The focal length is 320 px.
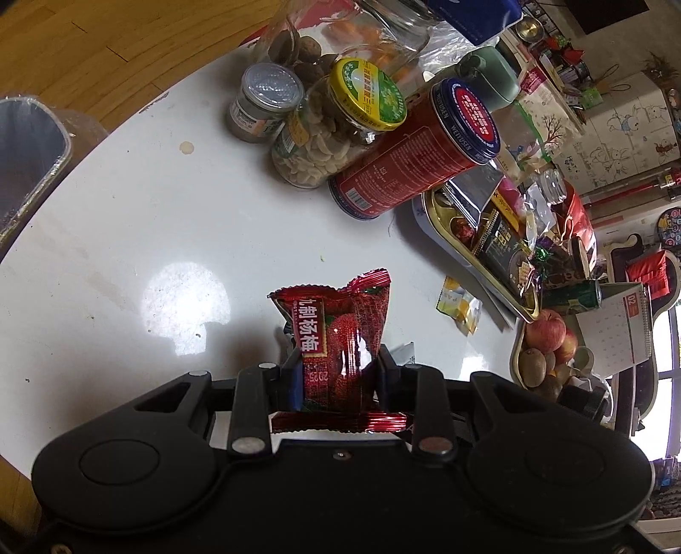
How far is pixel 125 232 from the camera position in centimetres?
19.5

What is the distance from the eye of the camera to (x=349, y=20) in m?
0.18

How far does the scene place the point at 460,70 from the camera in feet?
0.72

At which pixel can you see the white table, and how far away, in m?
[170, 222], 0.217 m

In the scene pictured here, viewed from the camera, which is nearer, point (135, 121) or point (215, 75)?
point (135, 121)

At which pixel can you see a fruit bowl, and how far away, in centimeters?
(548, 354), 46.2 centimeters

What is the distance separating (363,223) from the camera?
1.077 ft

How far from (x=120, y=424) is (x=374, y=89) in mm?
235

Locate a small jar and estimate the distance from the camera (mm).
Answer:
[264,102], 221 mm

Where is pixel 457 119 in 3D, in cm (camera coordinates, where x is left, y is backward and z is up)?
(-7.9, -19.2, 11.0)

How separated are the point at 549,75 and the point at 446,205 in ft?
7.20

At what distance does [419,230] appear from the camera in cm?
37.9

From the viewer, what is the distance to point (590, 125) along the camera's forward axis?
161.9 cm

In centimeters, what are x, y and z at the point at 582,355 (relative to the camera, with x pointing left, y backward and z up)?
(-49.7, -50.8, -16.1)

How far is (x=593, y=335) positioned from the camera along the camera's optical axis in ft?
1.66

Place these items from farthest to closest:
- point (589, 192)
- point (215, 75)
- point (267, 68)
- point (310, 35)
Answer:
point (589, 192) > point (215, 75) > point (267, 68) > point (310, 35)

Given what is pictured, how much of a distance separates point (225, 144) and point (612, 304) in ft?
2.23

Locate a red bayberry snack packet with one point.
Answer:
(340,336)

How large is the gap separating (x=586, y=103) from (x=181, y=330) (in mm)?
2640

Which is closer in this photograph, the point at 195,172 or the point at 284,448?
the point at 284,448

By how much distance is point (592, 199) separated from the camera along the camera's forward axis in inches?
75.83
